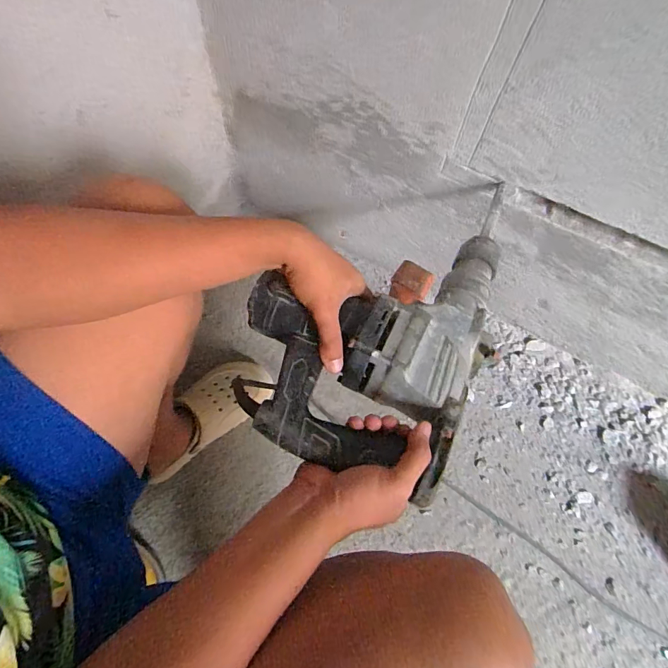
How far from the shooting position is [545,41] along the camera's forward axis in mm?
431

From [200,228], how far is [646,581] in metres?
0.84

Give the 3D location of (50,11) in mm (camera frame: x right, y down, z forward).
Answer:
(-299, -340, 432)

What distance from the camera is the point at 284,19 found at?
0.56 metres

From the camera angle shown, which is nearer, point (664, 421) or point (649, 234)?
point (649, 234)

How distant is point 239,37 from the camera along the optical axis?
2.016 feet

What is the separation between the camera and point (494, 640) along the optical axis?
28.3 cm

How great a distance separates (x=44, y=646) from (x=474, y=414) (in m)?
0.68

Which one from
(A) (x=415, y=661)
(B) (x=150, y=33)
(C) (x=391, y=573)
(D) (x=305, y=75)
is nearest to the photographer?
(A) (x=415, y=661)

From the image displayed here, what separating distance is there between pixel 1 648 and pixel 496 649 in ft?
1.03

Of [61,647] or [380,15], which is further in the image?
[380,15]

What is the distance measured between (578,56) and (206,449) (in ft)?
2.52

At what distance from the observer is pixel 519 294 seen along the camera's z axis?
757 mm

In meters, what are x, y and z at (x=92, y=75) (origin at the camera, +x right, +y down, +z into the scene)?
(-0.298, -0.317, 0.504)

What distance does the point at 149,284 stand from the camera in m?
0.34

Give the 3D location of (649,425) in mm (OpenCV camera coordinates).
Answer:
(580, 169, 756)

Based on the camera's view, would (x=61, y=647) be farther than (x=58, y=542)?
No

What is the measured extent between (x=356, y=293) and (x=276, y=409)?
14.6 centimetres

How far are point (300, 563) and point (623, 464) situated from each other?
69.0 centimetres

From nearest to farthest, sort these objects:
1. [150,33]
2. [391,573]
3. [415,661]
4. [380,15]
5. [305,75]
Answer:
[415,661] < [391,573] < [380,15] < [150,33] < [305,75]

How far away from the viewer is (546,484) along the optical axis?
2.381ft

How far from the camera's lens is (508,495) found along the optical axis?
71.8 cm

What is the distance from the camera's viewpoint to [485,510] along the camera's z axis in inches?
27.83
